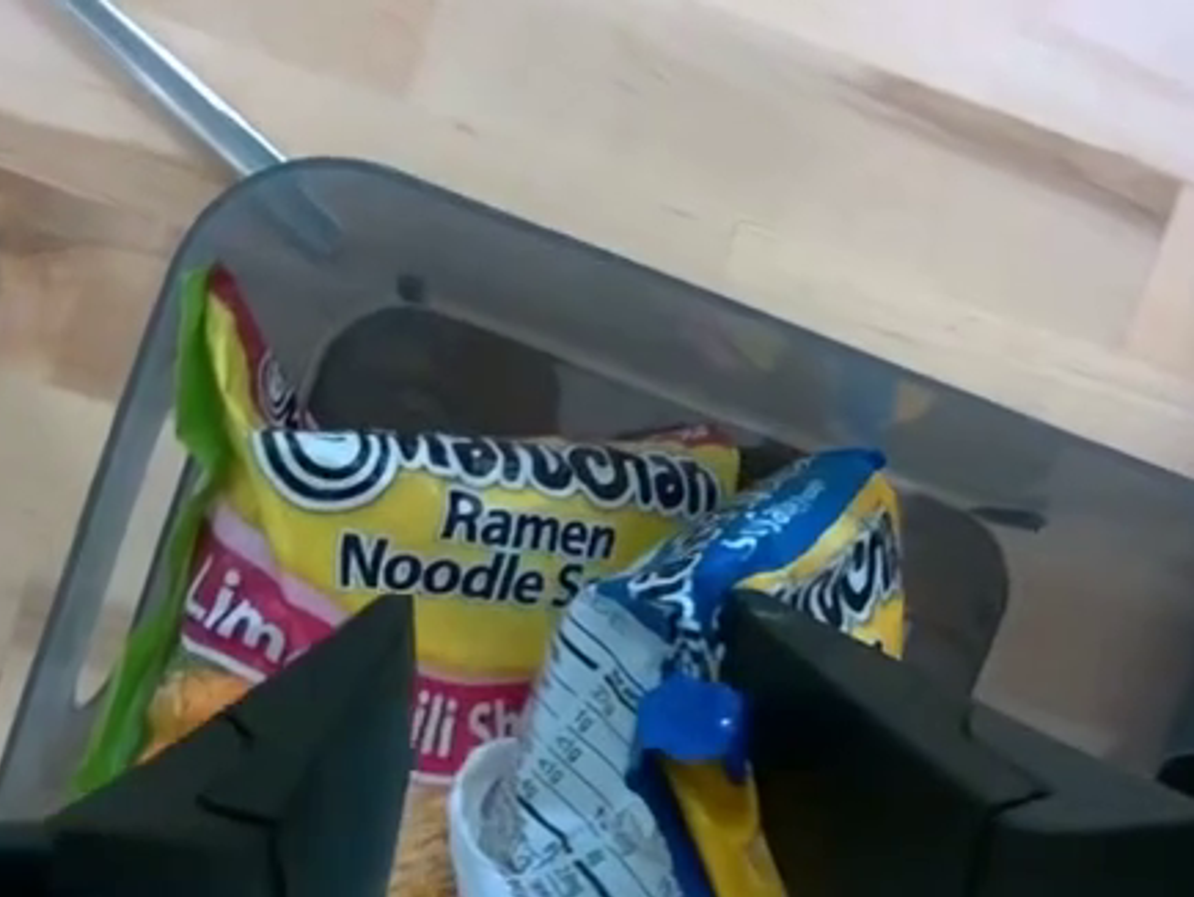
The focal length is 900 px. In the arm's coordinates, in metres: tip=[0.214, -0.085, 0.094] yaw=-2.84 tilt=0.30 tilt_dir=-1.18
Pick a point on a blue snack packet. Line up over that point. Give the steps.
Blue snack packet: at (711, 719)
Where the gripper would land: (584, 624)
Error right in the image ≈ 0.014 m
Error up in the image ≈ -0.006 m
Image right, in the arm's axes = (cos(yaw), sin(yaw)) = (cos(-2.84), sin(-2.84)) = (-0.955, -0.297)
Image up, in the arm's axes = (-sin(yaw), cos(yaw)) = (0.297, -0.955)
Move = error right * image right + error up * image up = 0.014 * (-0.955, -0.297) + (-0.006) * (0.297, -0.955) = (-0.015, 0.002) m
Target = tip + move = (0.214, -0.085) + (-0.015, 0.002) = (0.199, -0.083) m
Length of the move = sqrt((-0.015)^2 + 0.002^2) = 0.015 m
Lined up to begin with (within 0.02 m)? 0.015 < 0.02, so yes
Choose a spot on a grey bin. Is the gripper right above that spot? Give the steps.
Grey bin: at (1057, 551)
Where the gripper would land: (584, 624)
Error right in the image ≈ 0.120 m
Error up in the image ≈ -0.002 m
Image right, in the arm's axes = (cos(yaw), sin(yaw)) = (cos(-2.84), sin(-2.84)) = (-0.955, -0.297)
Image up, in the arm's axes = (-sin(yaw), cos(yaw)) = (0.297, -0.955)
Move = error right * image right + error up * image up = 0.120 * (-0.955, -0.297) + (-0.002) * (0.297, -0.955) = (-0.115, -0.034) m
Target = tip + move = (0.214, -0.085) + (-0.115, -0.034) = (0.099, -0.119) m
Length of the move = sqrt((-0.115)^2 + (-0.034)^2) = 0.120 m
Lined up (within 0.02 m)? 0.120 >= 0.02, so no
